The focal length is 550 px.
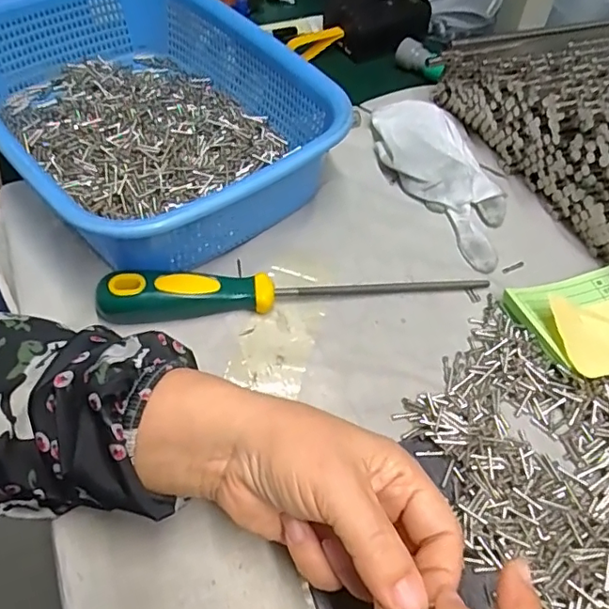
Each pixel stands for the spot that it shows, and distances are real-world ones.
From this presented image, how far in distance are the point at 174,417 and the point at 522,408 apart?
0.20 meters

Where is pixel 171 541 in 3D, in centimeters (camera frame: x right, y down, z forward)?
(-6.6, 11.7, 27.1)

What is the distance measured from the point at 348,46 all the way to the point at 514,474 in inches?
16.72

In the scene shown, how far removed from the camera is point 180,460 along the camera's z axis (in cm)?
23.9

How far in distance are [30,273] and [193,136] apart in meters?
0.15

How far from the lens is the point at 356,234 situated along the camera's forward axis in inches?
15.70

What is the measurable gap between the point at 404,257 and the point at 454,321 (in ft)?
0.21

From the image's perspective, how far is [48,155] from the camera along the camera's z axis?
407 millimetres

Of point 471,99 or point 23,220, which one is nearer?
point 23,220

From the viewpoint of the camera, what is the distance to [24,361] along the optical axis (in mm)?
256

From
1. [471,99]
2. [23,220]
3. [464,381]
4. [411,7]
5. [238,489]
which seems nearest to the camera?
[238,489]

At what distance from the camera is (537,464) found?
0.985 feet

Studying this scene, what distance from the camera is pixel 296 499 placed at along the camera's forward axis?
0.701ft

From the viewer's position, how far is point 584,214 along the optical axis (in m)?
0.40

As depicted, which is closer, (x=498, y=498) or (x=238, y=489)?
(x=238, y=489)

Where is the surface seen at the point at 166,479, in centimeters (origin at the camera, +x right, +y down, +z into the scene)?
(-6.1, 7.8, 24.3)

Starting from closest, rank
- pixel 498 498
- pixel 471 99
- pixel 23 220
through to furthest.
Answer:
pixel 498 498 < pixel 23 220 < pixel 471 99

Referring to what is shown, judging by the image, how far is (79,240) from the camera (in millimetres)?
387

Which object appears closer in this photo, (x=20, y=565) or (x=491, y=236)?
(x=491, y=236)

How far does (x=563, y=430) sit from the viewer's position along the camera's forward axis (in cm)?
31.7

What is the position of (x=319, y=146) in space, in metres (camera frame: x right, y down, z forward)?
(0.009, -0.100, 0.346)

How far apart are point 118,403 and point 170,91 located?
1.046 feet

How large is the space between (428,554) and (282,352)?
153 millimetres
